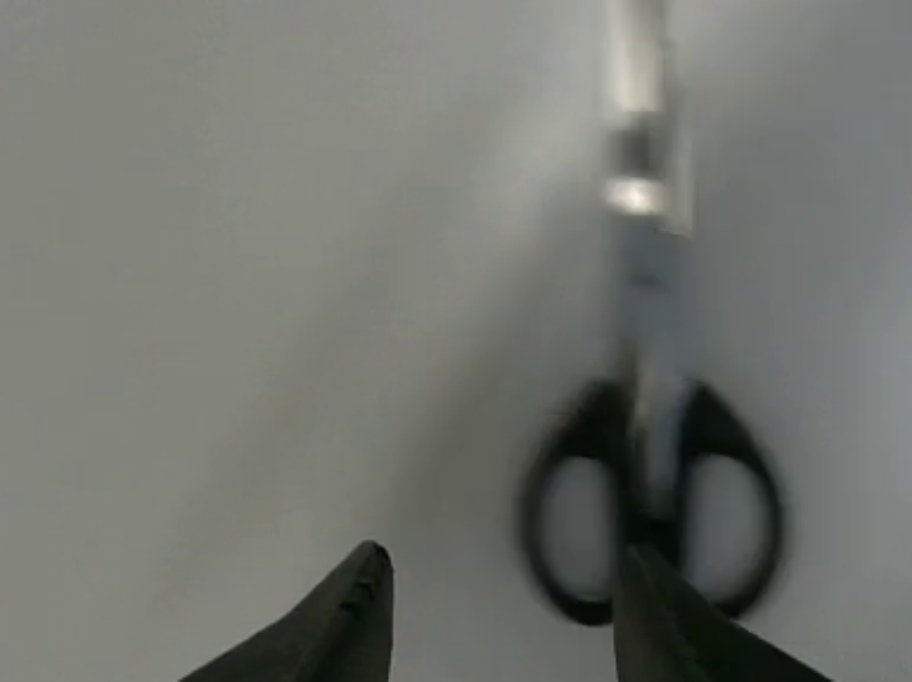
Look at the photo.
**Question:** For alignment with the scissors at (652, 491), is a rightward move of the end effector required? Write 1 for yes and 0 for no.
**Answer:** 1

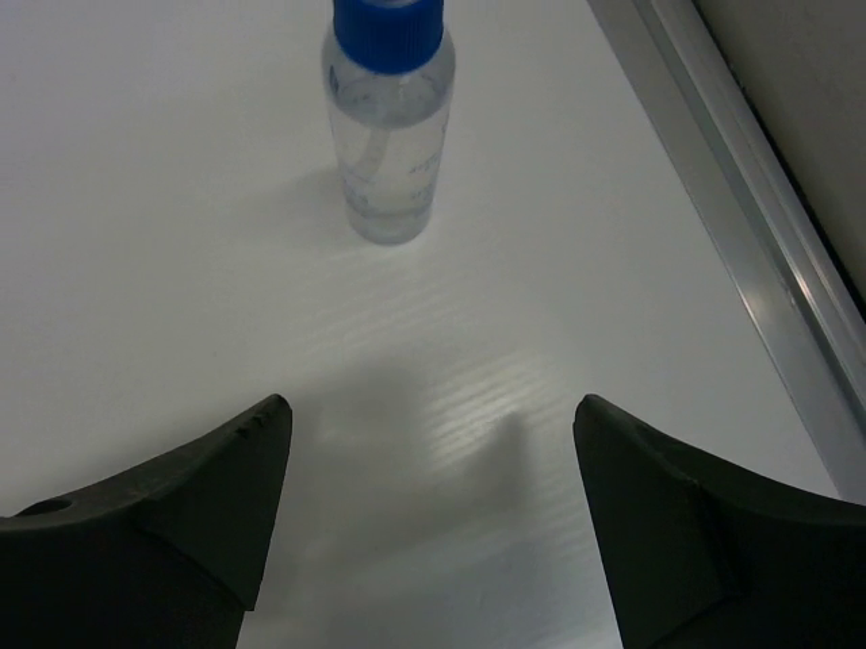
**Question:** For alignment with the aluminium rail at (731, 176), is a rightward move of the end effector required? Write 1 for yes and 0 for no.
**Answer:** 1

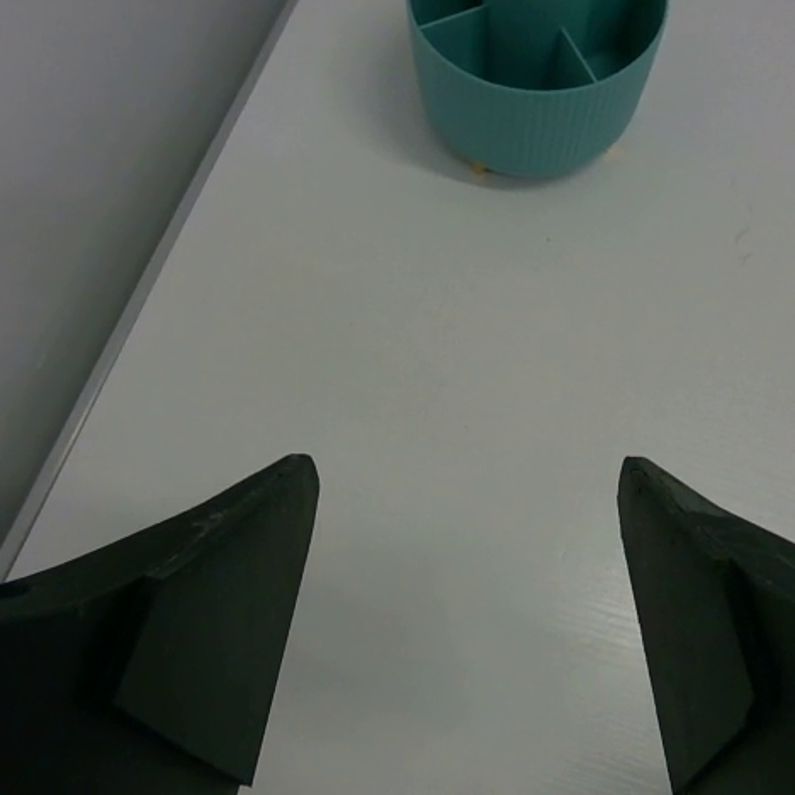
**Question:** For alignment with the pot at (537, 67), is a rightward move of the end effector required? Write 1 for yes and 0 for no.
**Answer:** 1

